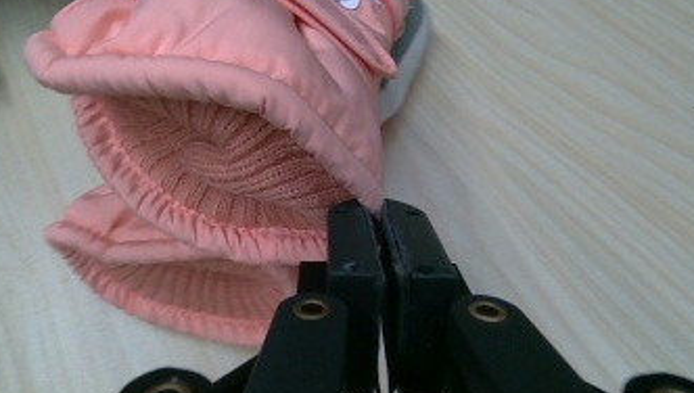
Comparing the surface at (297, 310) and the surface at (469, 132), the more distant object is the surface at (469, 132).
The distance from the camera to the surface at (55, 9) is 277 millimetres.
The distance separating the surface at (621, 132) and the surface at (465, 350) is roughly 205 millimetres.
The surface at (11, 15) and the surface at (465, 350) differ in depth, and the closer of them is the surface at (465, 350).
